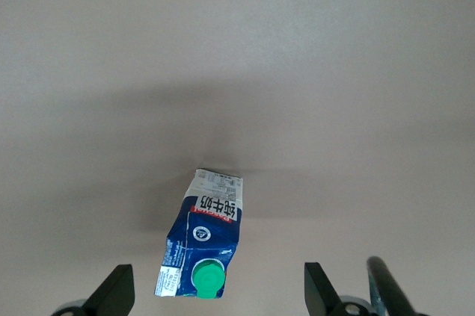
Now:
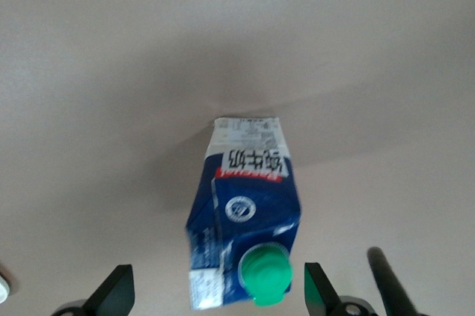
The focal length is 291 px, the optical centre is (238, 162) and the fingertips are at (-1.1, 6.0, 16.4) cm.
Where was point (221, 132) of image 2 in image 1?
[199, 180]
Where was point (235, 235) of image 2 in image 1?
[195, 248]
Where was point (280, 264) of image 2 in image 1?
[218, 272]
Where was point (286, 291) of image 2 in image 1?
[218, 292]
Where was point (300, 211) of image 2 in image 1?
[237, 242]
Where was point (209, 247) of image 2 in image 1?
[177, 253]
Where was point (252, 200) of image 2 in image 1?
[209, 230]
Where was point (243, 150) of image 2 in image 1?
[211, 197]
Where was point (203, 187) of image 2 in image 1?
[181, 215]
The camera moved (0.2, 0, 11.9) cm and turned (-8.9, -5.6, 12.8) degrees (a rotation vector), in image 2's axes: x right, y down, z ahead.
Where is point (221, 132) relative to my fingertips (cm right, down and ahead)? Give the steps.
Match in image 1: (199, 180)
Lens distortion: small
Without the rotation = (199, 180) rotated by (8.9, 5.6, -12.8) degrees = (227, 140)
Disparity in y = 140 − 132 = 8 px, too small to triangulate
Depth by eye ≈ 30.3 cm
Right of the camera = (x − centre x) × depth ÷ focal length = (221 − 238) × 30.3 ÷ 291 = -1.8 cm
Down from the camera = (y − centre y) × depth ÷ focal length = (132 − 162) × 30.3 ÷ 291 = -3.1 cm
From the fingertips = (right, down, depth) − fingertips = (-1.8, -3.1, 30.3) − (-1.1, 6.0, 16.4) = (-0.7, -9.1, 13.9) cm
Between the fingers? no
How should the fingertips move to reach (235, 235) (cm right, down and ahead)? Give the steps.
Match in image 1: (195, 248)
Lens distortion: small
Without the rotation = (195, 248) rotated by (8.9, 5.6, -12.8) degrees = (239, 204)
Disparity in y = 204 − 235 = -31 px
Pixels from centre = 204 − 162 = 42 px
Depth = (focal length × move down − pixels from centre × move ahead) ÷ disparity = (291 × 0 − 42 × 11.9) ÷ (-31) = (0 − 499.8) ÷ (-31) = -499.8 ÷ (-31) = 16.1 cm
Right of the camera = (x − centre x) × depth ÷ focal length = (235 − 238) × 16.1 ÷ 291 = -0.2 cm
Down from the camera = (y − centre y) × depth ÷ focal length = (235 − 162) × 16.1 ÷ 291 = 4.0 cm
From the fingertips = (right, down, depth) − fingertips = (-0.2, 4.0, 16.1) − (-1.1, 6.0, 16.4) = (0.9, -2.0, -0.3) cm
Between the fingers? no
